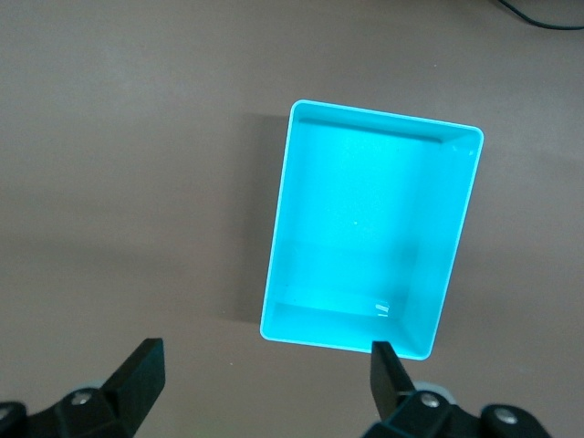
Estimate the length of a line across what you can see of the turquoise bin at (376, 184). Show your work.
Physical size ~ 32.1 cm
Opposite edges: (354, 350), (388, 113)
Size in pixels = sqrt((388 - 354)**2 + (350 - 113)**2) = 239 px
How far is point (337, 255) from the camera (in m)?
0.57
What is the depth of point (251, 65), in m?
0.52
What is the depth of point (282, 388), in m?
0.61
